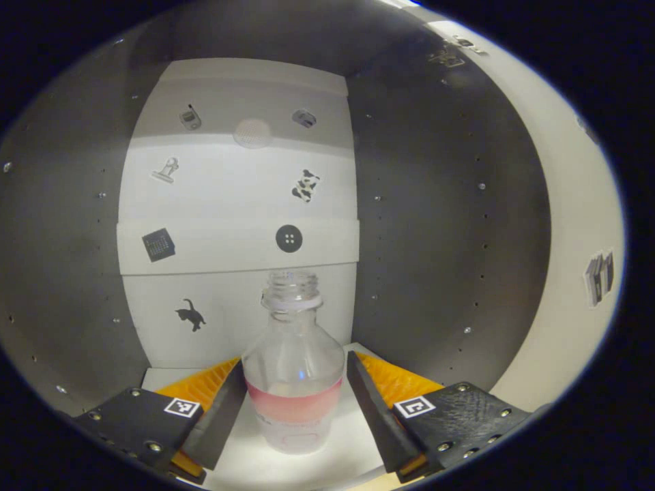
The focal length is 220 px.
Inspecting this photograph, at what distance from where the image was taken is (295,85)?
30.3 cm

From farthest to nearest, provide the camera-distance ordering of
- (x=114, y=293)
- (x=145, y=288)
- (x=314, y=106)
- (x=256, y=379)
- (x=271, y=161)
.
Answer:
(x=314, y=106) > (x=271, y=161) > (x=145, y=288) > (x=114, y=293) > (x=256, y=379)

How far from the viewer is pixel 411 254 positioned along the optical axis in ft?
0.887

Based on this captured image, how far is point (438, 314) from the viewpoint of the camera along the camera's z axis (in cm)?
22.6

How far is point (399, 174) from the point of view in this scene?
0.909ft

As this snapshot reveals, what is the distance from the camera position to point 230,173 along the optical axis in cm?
26.4

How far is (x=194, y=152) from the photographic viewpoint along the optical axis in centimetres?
23.5

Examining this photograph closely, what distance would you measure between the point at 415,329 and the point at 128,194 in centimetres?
43.7

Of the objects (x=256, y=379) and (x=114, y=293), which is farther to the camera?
(x=114, y=293)

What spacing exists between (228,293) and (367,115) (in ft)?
1.295

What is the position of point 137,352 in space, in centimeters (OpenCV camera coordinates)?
(-25.9, 17.3, 18.0)

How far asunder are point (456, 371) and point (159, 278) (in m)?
0.397

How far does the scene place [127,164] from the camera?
0.183m

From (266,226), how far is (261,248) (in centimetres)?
3.5

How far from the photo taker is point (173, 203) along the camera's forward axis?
227mm

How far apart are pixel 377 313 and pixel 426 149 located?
27.9 centimetres

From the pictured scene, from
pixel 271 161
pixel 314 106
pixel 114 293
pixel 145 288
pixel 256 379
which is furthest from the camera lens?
pixel 314 106

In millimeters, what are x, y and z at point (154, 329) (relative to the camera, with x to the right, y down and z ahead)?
(-239, 136, 213)

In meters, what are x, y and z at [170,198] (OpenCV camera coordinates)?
(-0.201, -0.073, 0.224)

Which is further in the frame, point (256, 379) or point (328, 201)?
point (328, 201)

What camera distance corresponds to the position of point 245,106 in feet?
0.871

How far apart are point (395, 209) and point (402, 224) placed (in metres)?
0.027

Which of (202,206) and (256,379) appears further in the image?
(202,206)
